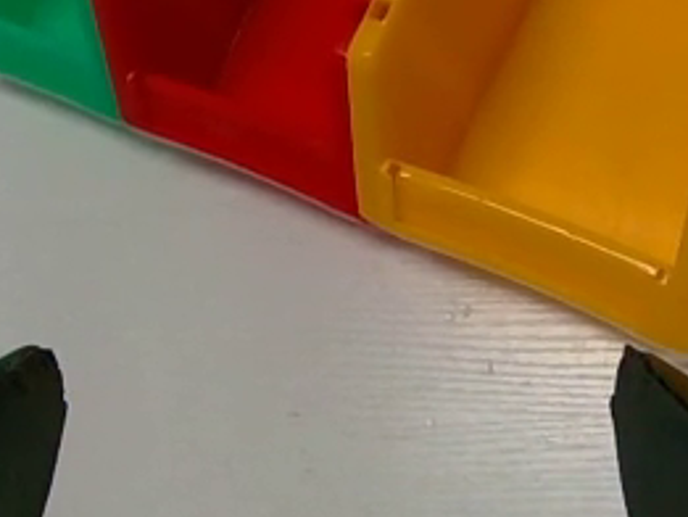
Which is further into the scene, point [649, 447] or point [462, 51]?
point [462, 51]
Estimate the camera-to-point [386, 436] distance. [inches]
14.4in
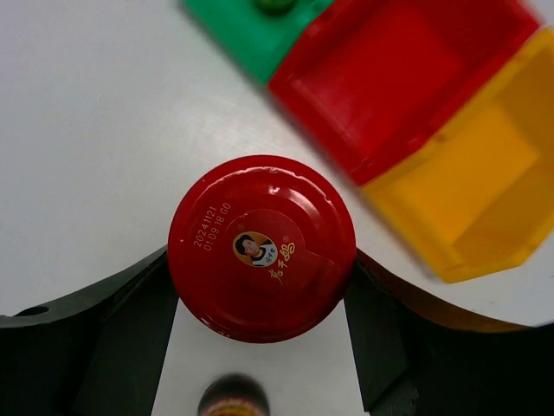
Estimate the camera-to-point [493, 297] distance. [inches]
13.3in
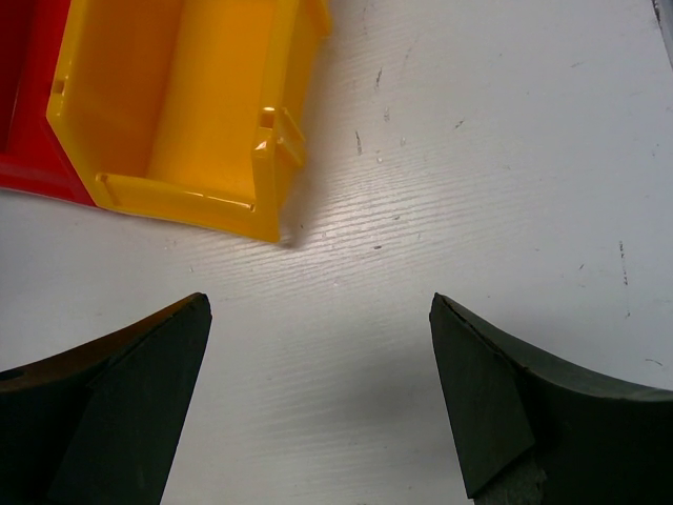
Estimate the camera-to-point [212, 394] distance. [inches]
10.7in
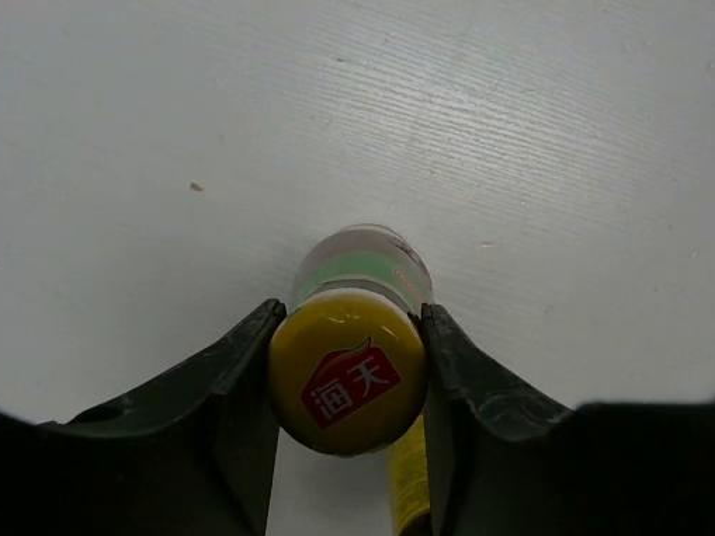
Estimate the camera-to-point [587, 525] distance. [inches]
1.4in
